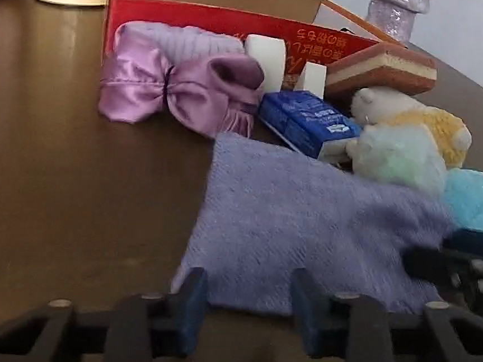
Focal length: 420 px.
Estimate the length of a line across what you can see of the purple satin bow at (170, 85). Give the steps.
True size ≈ 11.9 cm
Endpoints: (102, 71), (258, 103)
Size in the image = √((258 - 102)² + (103 - 71)²) = 159 px
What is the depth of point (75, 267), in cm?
17.6
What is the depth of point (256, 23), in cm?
37.6
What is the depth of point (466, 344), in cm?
7.9
